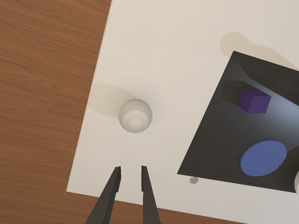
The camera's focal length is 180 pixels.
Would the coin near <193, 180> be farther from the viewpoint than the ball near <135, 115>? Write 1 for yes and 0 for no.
1

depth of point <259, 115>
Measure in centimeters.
35.1

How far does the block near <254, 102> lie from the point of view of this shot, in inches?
11.8

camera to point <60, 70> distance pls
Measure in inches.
44.9

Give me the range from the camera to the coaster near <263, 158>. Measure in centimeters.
39.7

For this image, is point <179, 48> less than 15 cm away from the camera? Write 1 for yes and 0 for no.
0

